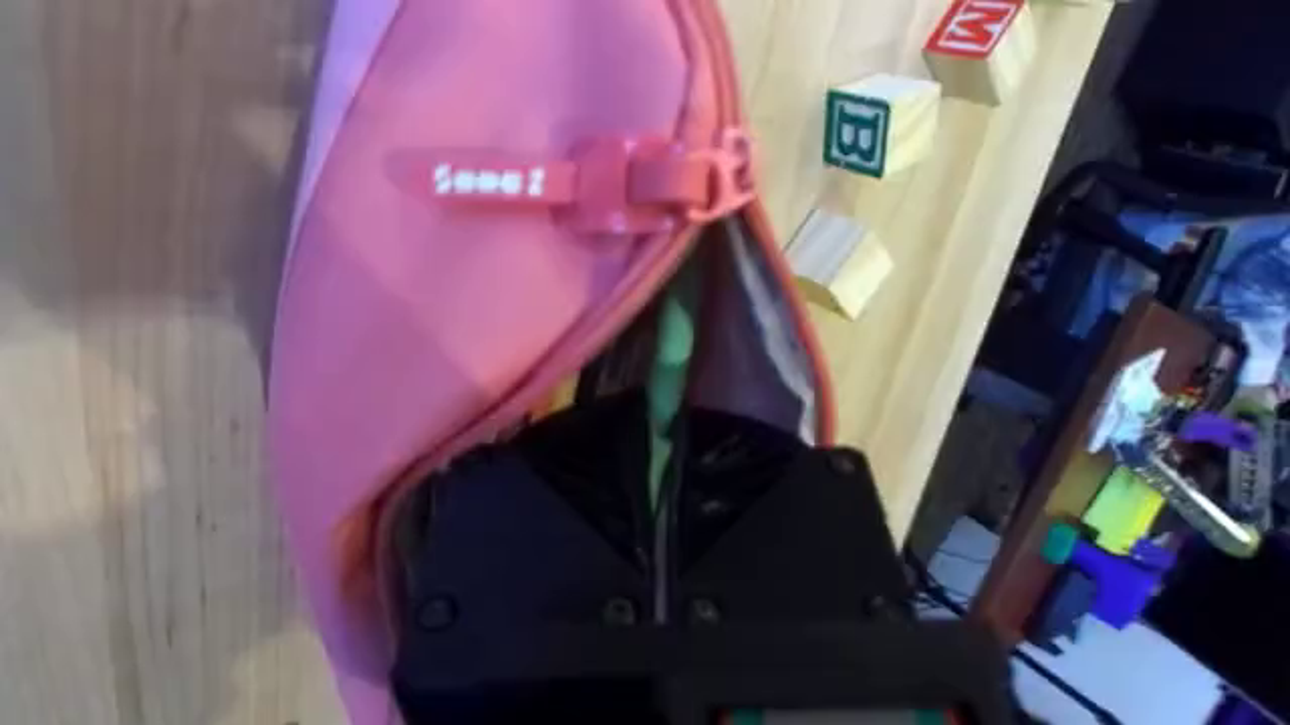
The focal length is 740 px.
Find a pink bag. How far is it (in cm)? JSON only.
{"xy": [527, 162], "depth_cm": 16.5}
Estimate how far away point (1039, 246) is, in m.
1.871
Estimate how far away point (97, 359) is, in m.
0.169
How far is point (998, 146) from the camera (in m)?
0.381
